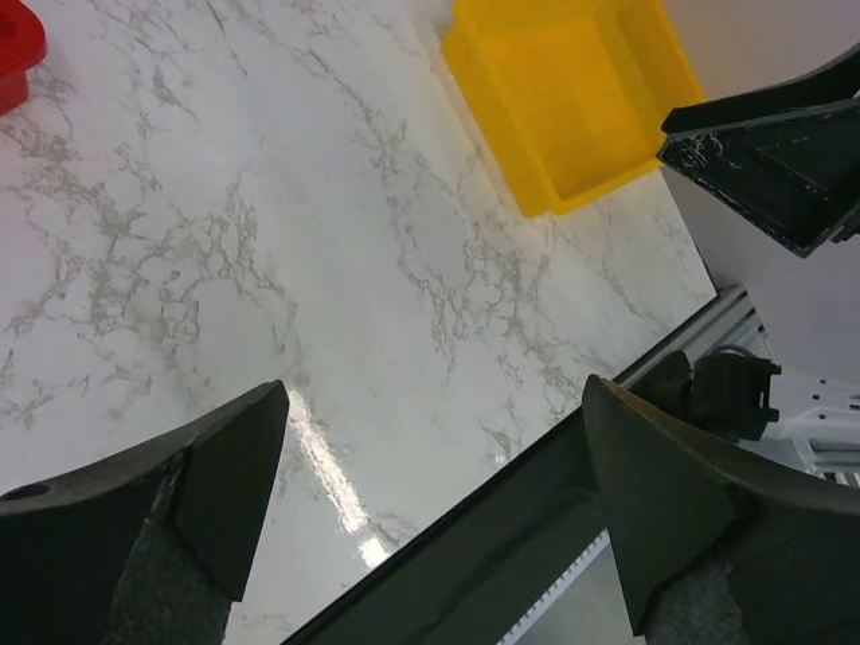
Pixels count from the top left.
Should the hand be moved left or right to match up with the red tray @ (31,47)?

left

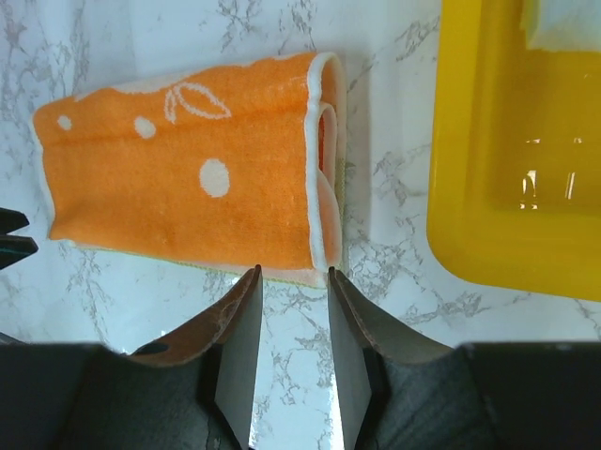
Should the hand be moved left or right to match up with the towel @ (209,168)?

left

